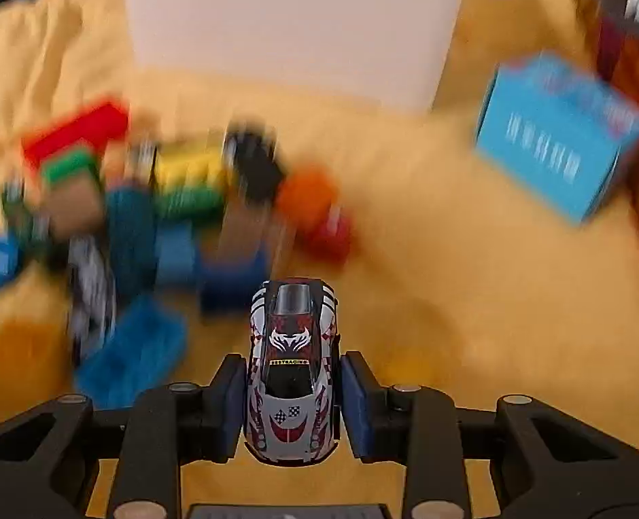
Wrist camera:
How far is the blue carton located at <561, 138> from where the picture was taken, in metres?

0.28 metres.

What's the camera depth reading for the surface at <130, 128>, in metres?

0.31 metres.

For the surface at <413, 26> and the surface at <258, 465>, whose distance to the camera is larger?

The surface at <413, 26>.

How far is the surface at <415, 456> from me, looking through this camera, in metres?

0.07 metres.

Find the distance between the surface at <240, 193> and the camera. Report lengths in metres.

0.26 metres.

Does the surface at <280, 353> or the surface at <612, 111> sit farther from the camera?

The surface at <612, 111>.

